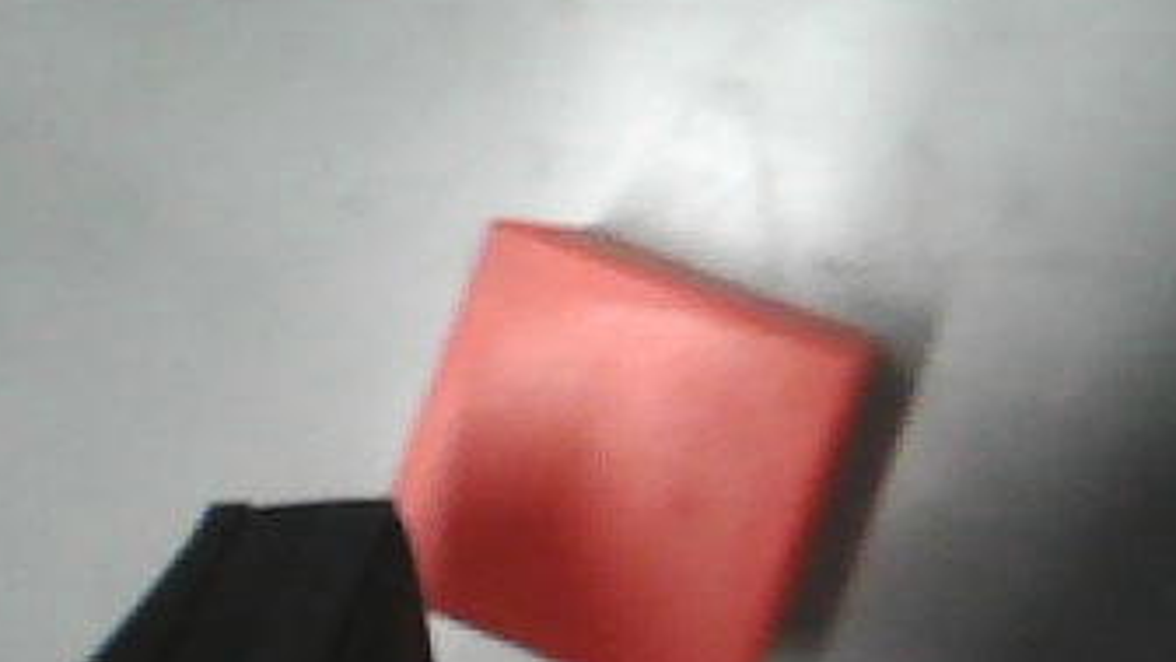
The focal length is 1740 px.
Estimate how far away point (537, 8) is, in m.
0.198
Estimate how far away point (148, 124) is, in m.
0.205
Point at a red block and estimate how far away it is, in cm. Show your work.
Pixel: (624, 446)
Opposite edges: (428, 394), (811, 539)
Size in pixels = sqrt((811 - 428)^2 + (539 - 394)^2) = 410 px
True size: about 3.7 cm
Distance from the camera = focal length * true size / size in pixels = 1740 * 3.7 / 410 = 15.7 cm
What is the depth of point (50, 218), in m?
0.206
